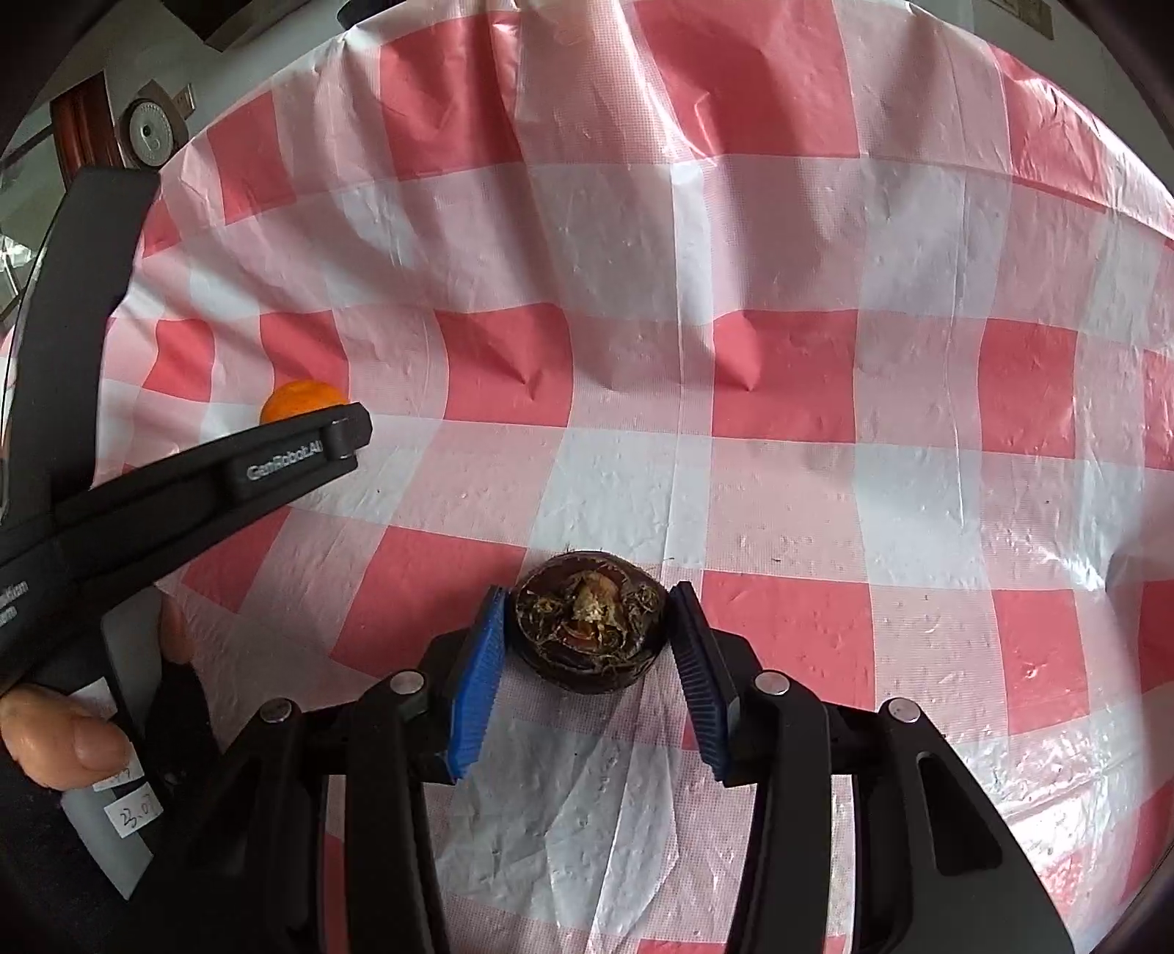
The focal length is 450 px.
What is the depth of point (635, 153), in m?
0.10
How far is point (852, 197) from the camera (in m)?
0.10
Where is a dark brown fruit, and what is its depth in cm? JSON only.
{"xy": [588, 630], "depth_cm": 10.1}
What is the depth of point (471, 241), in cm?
14.0
